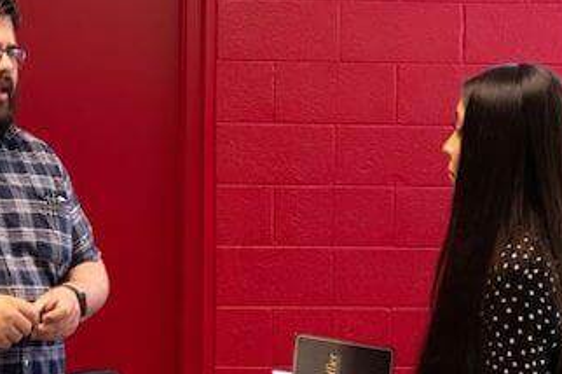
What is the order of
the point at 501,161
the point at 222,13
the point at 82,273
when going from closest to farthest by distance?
1. the point at 501,161
2. the point at 82,273
3. the point at 222,13

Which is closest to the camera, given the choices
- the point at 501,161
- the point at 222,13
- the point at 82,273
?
the point at 501,161

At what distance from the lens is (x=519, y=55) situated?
12.6 feet

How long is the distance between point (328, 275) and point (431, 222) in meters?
0.40

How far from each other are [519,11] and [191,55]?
44.0 inches

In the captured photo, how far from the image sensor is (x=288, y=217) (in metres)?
3.78

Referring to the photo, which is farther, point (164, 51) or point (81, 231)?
point (164, 51)

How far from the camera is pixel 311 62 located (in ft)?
12.4

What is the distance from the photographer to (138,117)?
3.86 metres

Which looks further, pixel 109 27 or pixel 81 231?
pixel 109 27

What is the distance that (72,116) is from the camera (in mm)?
3839

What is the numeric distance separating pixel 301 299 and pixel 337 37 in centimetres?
89

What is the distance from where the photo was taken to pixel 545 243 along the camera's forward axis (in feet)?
5.10

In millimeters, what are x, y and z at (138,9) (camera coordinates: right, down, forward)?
(-485, -601, 3841)

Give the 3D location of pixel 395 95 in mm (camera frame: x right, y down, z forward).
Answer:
(386, -307, 3794)

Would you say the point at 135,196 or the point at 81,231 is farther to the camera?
the point at 135,196

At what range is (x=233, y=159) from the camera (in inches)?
147

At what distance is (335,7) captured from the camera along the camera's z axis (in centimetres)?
378

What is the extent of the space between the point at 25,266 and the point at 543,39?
2.32 metres

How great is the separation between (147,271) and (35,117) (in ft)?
2.13

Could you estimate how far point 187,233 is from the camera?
12.4 feet

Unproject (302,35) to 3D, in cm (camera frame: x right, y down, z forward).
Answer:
(7, -50, 376)

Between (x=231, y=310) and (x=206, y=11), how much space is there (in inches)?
39.3
